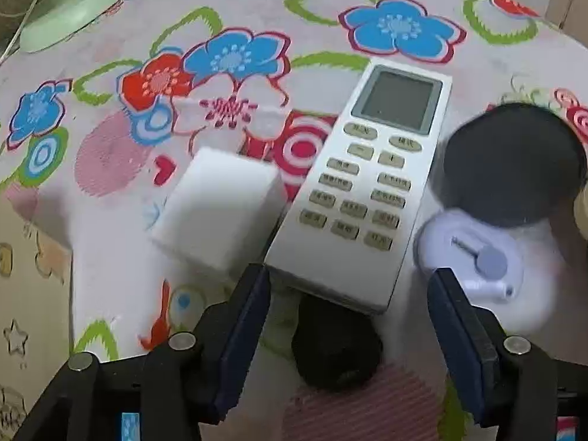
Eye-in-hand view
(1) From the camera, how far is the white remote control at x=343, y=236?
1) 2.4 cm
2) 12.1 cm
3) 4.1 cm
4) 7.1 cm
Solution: 2
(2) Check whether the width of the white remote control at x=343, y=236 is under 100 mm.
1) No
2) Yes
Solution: 2
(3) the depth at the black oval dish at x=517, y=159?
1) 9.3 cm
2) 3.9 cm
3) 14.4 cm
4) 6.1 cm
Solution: 3
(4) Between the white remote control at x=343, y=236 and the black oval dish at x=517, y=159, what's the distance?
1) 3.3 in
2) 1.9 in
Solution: 1
